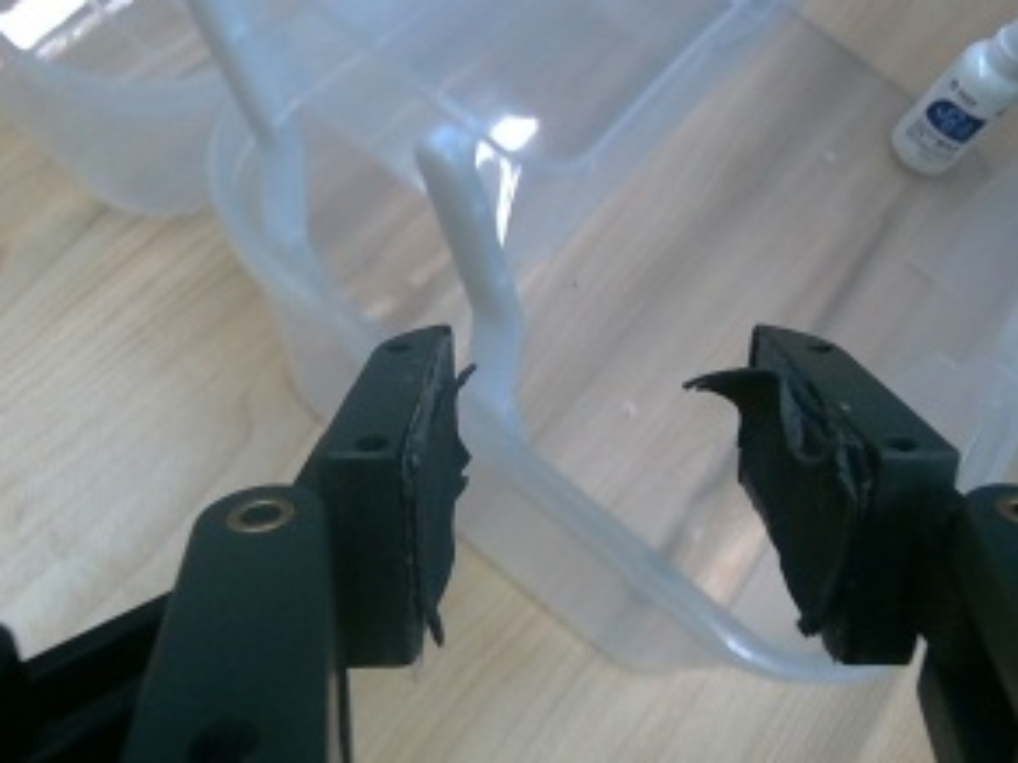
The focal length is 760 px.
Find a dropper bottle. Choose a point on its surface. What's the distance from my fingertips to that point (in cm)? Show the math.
Where the fingertips would meet: pixel (614, 449), depth ~ 11.4 cm
Dropper bottle: pixel (970, 89), depth ~ 30.4 cm
Forward = object depth - fingertip depth = 30.4 - 11.4 = 19.0 cm
Right of the fingertips ~ 16.0 cm
Down from the fingertips ~ -13.3 cm
Straight-line distance = sqrt(forward**2 + right**2 + down**2) = sqrt(19.0**2 + 16.0**2 + (-13.3)**2) = 28.2 cm
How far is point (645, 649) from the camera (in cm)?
24.2
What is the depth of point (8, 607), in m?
0.213
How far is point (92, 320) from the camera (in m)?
0.248
